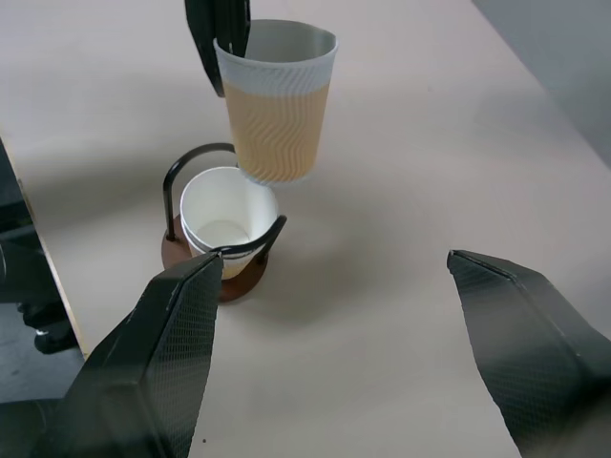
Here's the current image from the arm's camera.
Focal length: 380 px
viewer distance to the spot at pixel (311, 261) = 0.391 meters
the spot at pixel (190, 316) distance from viewpoint = 0.076 meters
more distant of the spot at pixel (94, 135) / the spot at pixel (225, 192) = the spot at pixel (94, 135)
the spot at pixel (203, 262) range from camera = 0.090 meters
range to the spot at pixel (84, 144) = 0.379 meters
the spot at pixel (263, 84) depth estimate = 0.195 meters
